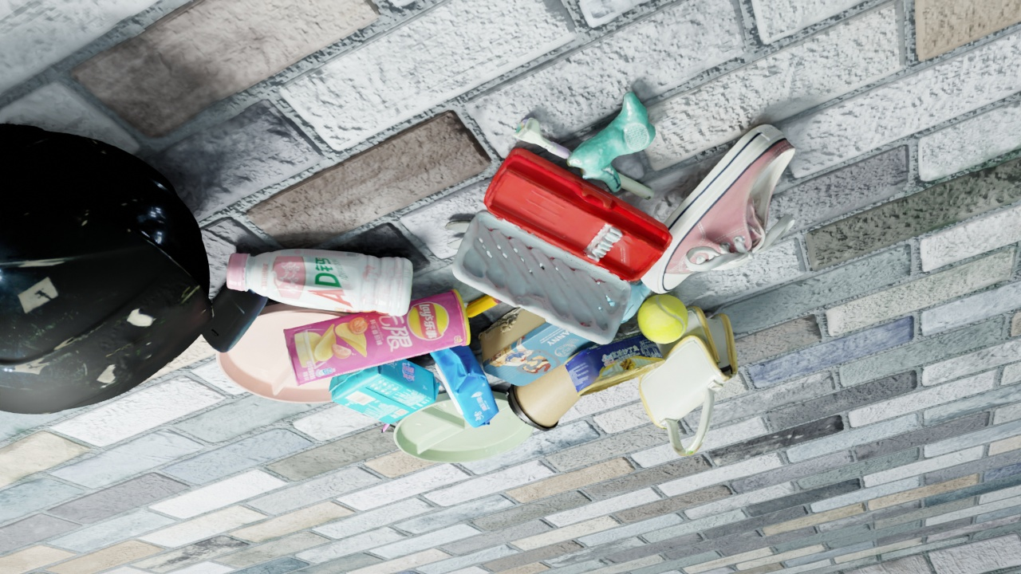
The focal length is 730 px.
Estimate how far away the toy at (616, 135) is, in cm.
72.4
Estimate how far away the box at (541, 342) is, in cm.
96.1
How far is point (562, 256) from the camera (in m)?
0.742
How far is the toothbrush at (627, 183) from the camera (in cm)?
75.4
